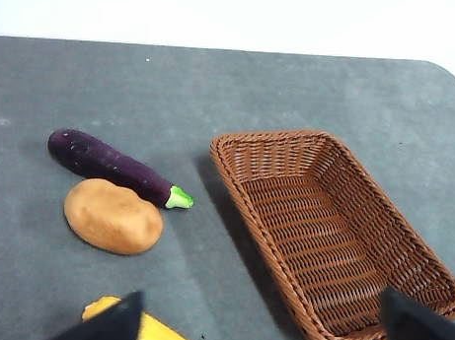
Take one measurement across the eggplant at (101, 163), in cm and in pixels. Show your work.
Physical size ~ 16.9 cm
Opposite edges: (50, 138), (189, 207)
Apparent size = sqrt((189 - 50)**2 + (207 - 138)**2) = 155 px
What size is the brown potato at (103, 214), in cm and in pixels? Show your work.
Physical size ~ 9.2 cm
Opposite edges: (66, 200), (159, 235)
Apparent size = sqrt((159 - 66)**2 + (235 - 200)**2) = 99 px
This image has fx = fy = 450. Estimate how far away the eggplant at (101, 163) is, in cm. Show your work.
Distance from the camera = focal length * physical size / apparent size = 450 * 16.9 / 155 = 49.1 cm
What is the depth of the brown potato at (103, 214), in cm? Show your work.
Distance from the camera = focal length * physical size / apparent size = 450 * 9.2 / 99 = 41.8 cm
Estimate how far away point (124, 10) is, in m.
0.702
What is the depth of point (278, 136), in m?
0.572
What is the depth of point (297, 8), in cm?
83.9
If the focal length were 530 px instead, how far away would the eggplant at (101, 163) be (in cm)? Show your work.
Distance from the camera = focal length * physical size / apparent size = 530 * 16.9 / 155 = 57.8 cm
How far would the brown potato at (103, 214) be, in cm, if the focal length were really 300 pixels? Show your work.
Distance from the camera = focal length * physical size / apparent size = 300 * 9.2 / 99 = 27.9 cm
